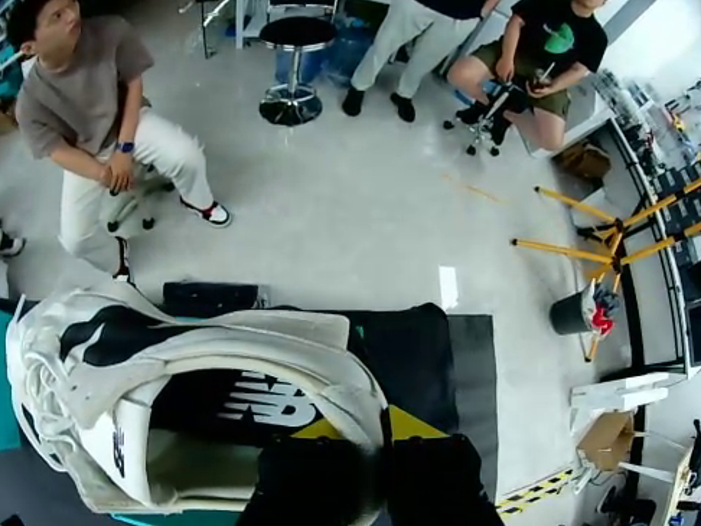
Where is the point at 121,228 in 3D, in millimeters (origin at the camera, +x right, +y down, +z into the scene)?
(-1158, -210, 1210)

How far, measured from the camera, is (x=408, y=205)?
1.568 meters

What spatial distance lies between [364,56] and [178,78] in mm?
1307

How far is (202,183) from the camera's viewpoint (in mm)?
1079

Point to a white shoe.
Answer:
(176,402)

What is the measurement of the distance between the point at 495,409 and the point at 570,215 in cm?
211.8

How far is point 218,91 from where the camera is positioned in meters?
1.619

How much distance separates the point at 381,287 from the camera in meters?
1.379

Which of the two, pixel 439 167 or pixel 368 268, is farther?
pixel 439 167

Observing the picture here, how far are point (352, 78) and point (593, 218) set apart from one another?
1.956 metres

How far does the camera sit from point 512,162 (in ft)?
6.314

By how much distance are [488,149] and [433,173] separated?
60.9 centimetres

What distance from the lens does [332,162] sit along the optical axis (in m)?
1.570

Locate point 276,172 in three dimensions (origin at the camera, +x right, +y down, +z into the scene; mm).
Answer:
(-383, -471, 1482)

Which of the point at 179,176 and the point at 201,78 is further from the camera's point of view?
the point at 201,78

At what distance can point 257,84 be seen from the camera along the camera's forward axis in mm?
1695

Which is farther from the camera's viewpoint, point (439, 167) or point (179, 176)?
point (439, 167)

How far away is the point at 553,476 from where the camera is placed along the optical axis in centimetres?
117.6
